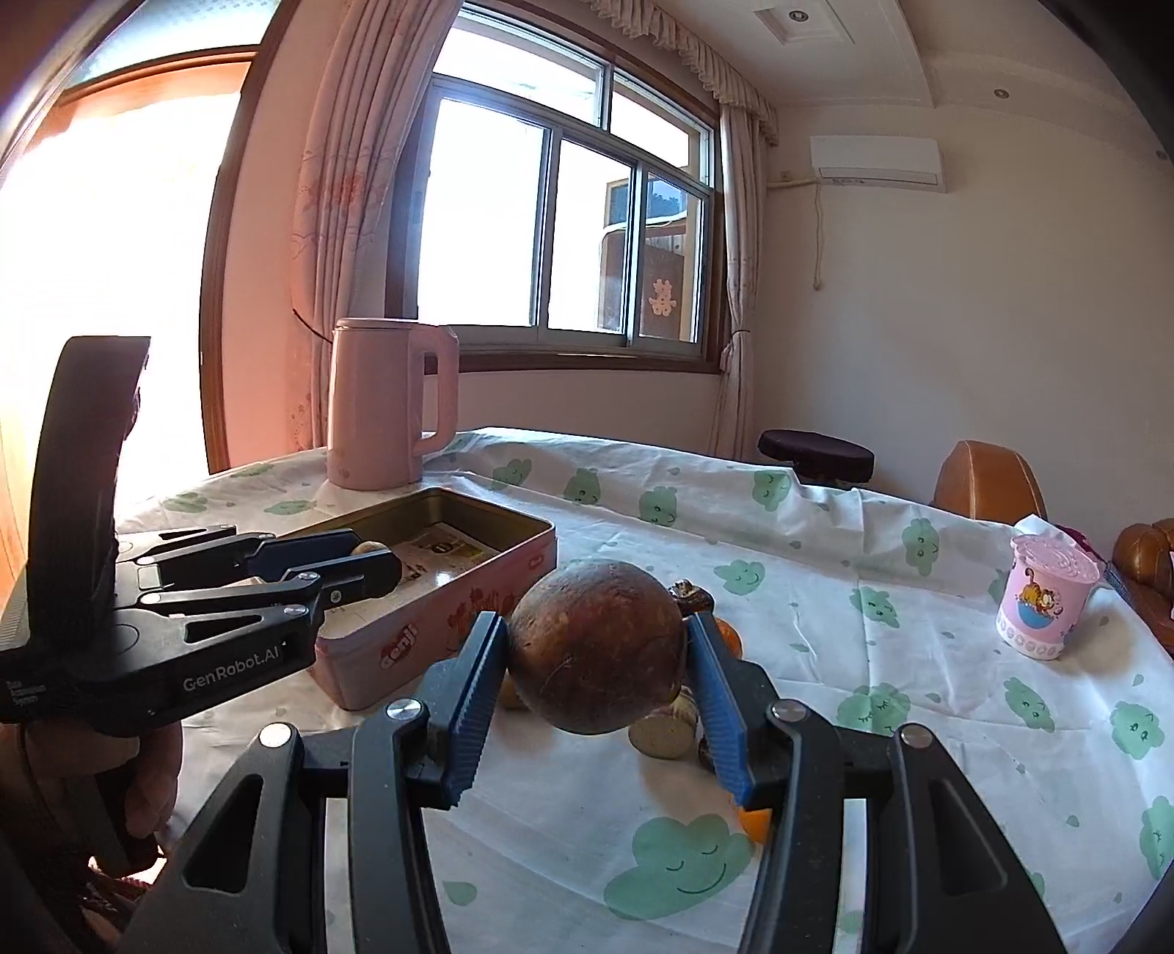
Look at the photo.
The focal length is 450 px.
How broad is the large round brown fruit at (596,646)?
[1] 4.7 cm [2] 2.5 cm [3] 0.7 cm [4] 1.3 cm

1

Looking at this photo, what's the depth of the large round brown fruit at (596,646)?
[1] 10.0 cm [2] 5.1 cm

1

